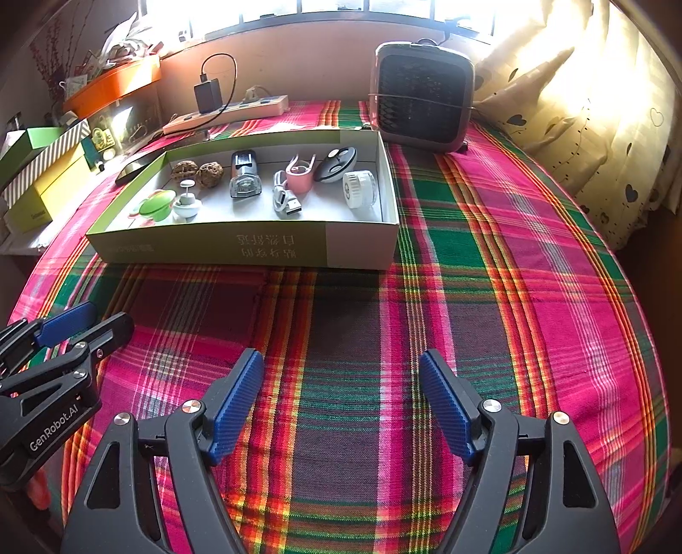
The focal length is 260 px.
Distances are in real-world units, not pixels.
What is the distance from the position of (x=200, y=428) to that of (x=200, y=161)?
0.902 ft

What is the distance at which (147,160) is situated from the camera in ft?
0.926

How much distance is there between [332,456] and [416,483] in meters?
0.039

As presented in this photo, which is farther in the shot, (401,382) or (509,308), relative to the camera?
(509,308)

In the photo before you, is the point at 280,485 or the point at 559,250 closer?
the point at 280,485

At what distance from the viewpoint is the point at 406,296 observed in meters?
0.144

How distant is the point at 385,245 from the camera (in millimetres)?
137

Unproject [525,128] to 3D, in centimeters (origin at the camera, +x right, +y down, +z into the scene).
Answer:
(40.3, -33.9, 38.1)

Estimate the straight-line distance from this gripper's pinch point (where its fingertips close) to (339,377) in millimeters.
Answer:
14

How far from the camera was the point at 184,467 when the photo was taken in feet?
0.145

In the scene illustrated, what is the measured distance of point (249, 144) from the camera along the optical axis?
8.93 inches

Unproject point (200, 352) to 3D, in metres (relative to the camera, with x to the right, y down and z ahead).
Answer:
(-0.074, 0.035, 0.123)

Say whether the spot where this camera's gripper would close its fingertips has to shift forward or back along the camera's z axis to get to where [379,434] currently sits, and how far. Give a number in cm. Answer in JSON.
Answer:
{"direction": "back", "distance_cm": 2.9}

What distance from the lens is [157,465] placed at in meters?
0.082

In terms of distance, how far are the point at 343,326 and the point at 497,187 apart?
0.229 metres

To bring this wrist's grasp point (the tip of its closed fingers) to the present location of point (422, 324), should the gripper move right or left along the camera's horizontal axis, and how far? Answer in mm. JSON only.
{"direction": "right", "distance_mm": 43}

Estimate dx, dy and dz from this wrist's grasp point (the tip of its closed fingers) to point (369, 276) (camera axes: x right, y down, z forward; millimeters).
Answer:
(17, -42, 24)

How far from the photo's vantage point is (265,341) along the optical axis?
5.05 inches

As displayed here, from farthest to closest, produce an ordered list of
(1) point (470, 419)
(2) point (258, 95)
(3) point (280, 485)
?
1. (2) point (258, 95)
2. (3) point (280, 485)
3. (1) point (470, 419)

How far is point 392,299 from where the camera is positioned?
0.144 m

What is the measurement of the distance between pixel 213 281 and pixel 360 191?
0.114 metres

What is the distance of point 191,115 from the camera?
386 mm

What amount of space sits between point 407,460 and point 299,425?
5.0cm

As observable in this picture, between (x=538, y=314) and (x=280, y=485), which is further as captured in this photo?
(x=538, y=314)

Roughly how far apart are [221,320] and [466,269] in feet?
0.505

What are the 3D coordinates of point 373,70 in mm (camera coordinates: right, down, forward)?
(39, -244, 221)

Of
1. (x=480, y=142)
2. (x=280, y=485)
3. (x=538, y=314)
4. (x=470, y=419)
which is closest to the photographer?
(x=470, y=419)
